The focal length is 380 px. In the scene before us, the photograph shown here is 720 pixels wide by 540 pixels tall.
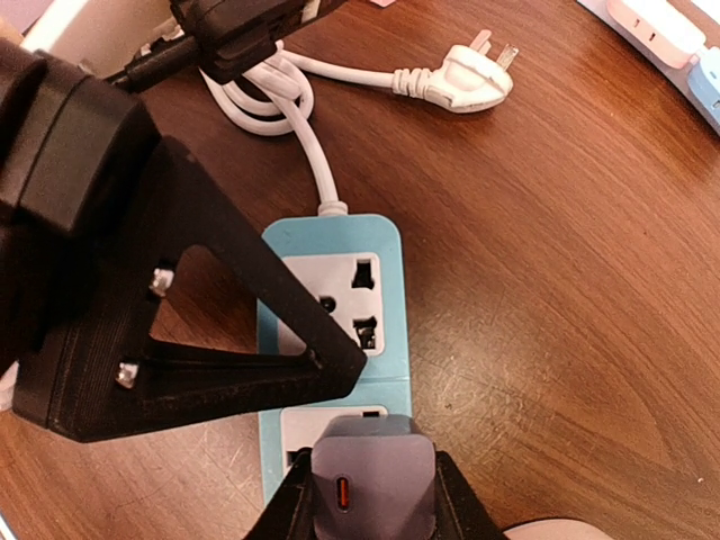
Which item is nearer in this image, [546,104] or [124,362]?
[124,362]

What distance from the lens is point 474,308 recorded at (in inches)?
5.94

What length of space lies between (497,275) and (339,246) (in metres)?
0.071

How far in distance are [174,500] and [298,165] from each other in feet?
0.530

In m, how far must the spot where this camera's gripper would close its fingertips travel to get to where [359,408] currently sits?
0.023

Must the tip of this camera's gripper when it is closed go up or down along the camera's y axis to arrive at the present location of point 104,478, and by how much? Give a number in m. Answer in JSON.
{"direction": "down", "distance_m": 0.045}

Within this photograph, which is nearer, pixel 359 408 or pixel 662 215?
pixel 359 408

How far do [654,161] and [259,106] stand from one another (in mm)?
220

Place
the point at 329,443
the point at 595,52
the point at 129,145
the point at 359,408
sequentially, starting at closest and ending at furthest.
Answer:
the point at 129,145 < the point at 329,443 < the point at 359,408 < the point at 595,52

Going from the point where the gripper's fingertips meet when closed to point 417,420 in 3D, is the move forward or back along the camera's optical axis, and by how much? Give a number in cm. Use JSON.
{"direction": "forward", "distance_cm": 4.7}

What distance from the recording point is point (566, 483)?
129 mm

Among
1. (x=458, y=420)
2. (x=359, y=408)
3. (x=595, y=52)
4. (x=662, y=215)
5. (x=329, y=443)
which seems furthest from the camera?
(x=595, y=52)

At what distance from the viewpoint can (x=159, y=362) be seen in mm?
81

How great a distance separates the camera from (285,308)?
8.7 centimetres

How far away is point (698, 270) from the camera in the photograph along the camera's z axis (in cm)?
15.3

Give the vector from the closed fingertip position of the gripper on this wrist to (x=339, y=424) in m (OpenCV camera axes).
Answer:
(-0.009, -0.013, 0.002)

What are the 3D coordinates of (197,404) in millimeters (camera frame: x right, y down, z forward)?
(-38, 31, 77)

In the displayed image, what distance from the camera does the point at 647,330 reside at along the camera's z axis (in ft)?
0.478

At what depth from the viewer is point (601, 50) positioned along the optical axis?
0.195 metres

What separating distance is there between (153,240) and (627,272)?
18.8cm

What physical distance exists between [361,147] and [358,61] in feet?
0.195

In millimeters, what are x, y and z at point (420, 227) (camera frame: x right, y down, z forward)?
(23, -17, 161)

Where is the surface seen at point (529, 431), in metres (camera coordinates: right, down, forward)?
(0.067, 0.067, 0.136)

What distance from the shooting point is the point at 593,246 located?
0.516 ft

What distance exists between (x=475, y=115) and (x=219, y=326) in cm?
15.7

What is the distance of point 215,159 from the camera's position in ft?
0.568

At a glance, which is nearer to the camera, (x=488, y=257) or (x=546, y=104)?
(x=488, y=257)
